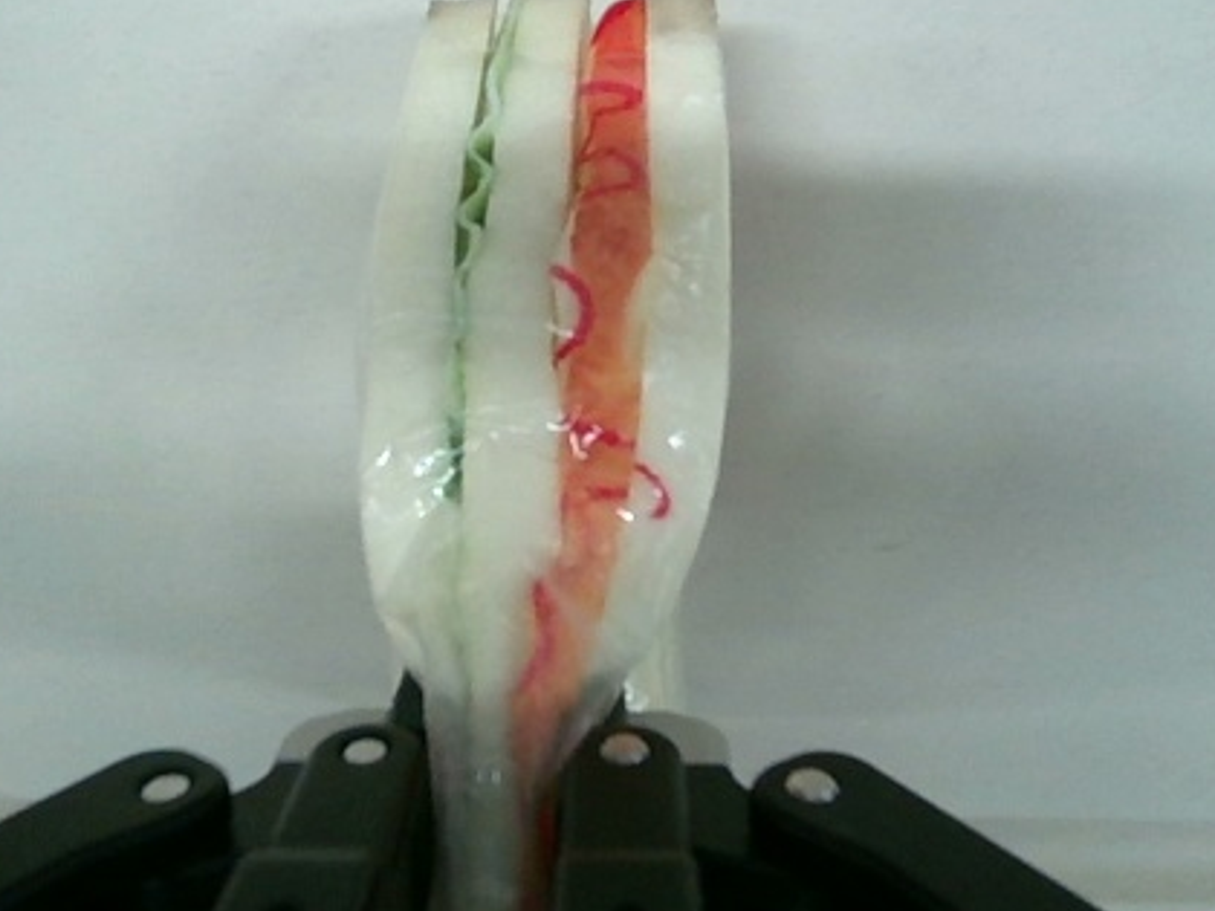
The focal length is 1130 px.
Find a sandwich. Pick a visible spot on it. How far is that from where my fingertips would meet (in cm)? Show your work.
Where the fingertips would meet: pixel (529, 663), depth ≈ 16.3 cm
Sandwich: pixel (548, 377), depth ≈ 14.4 cm
Forward = object depth - fingertip depth = 14.4 - 16.3 = -1.9 cm
Right of the fingertips ≈ 0.4 cm
Down from the fingertips ≈ -4.3 cm
Total distance = √(forward² + right² + down²) = √((-1.9)² + 0.4² + (-4.3)²) = 4.7 cm
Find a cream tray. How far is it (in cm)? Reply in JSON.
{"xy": [1123, 322], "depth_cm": 24.0}
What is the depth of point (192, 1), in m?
0.22
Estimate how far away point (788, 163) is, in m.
0.23
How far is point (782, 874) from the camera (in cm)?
10.5
